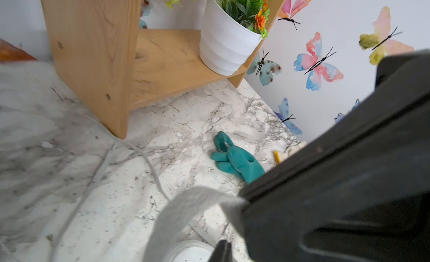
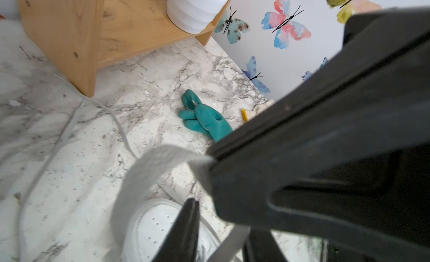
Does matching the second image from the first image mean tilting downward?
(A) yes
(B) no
A
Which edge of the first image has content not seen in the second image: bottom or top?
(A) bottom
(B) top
B
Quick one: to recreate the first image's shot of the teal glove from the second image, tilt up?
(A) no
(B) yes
B
